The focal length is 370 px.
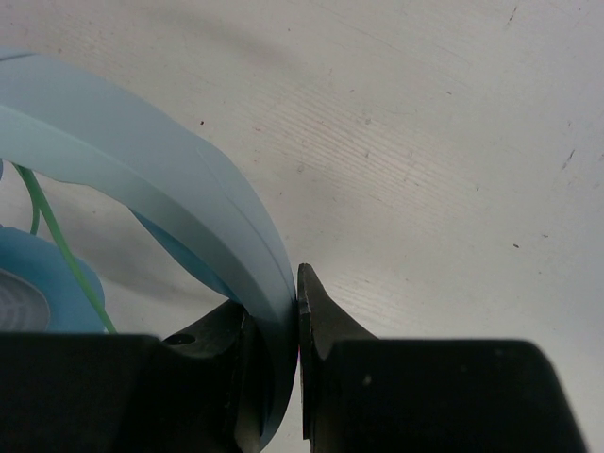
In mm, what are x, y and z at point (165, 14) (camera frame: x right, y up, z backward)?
(-91, 144, -243)

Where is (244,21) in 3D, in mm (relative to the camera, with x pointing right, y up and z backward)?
(-38, 140, -243)

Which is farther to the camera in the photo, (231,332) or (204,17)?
(204,17)

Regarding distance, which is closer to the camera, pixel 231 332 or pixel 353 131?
pixel 231 332

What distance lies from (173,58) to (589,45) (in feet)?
0.908

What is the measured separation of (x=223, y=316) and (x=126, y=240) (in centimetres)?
20.7

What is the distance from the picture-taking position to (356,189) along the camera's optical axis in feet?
0.855

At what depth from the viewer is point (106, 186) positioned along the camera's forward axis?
6.8cm

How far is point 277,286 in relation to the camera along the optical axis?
97 millimetres

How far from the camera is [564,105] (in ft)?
0.815

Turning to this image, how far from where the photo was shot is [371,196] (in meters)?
0.261

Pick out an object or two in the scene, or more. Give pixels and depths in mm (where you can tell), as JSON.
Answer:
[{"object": "headband", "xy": [142, 160], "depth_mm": 70}, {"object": "green cable", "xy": [59, 241]}]

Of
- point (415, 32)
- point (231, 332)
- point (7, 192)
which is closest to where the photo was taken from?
point (231, 332)

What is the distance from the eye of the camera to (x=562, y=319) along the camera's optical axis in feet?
0.900

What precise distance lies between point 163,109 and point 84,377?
9.97 inches

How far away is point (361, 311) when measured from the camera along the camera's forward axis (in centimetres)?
27.6

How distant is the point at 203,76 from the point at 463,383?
0.854 feet

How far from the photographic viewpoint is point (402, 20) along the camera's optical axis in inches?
9.48
